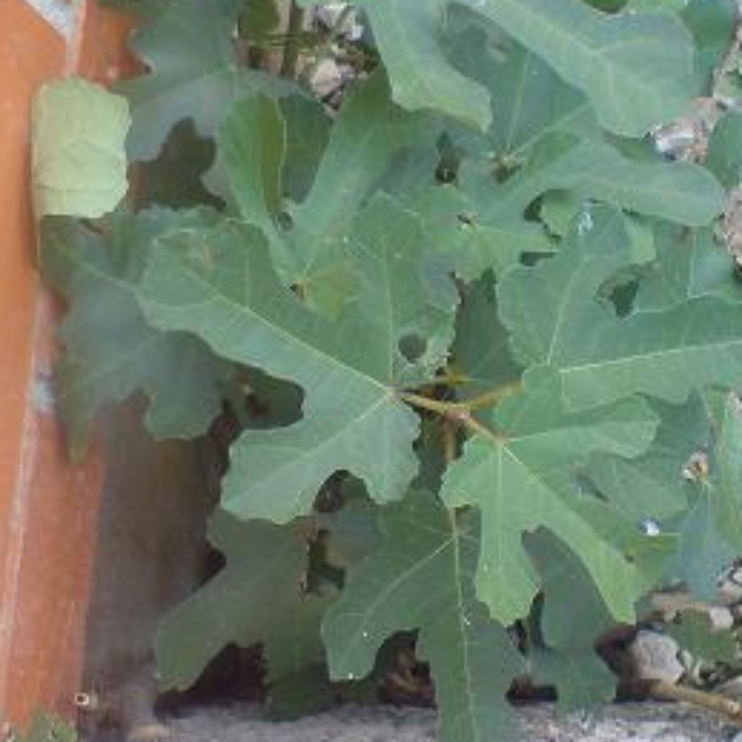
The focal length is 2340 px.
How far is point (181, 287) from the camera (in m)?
0.711
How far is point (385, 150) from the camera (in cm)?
78.8
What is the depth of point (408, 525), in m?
0.753
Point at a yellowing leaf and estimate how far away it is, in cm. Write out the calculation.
Pixel: (78, 150)
Opposite edges: (75, 213), (78, 78)
Apparent span = sqrt((78 - 75)**2 + (213 - 78)**2) = 135 px
Actual span ~ 4.3 cm
Distance from the camera = focal length * actual span / apparent span = 2340 * 4.3 / 135 = 74.5 cm
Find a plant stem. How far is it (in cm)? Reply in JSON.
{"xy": [723, 709], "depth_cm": 87.0}
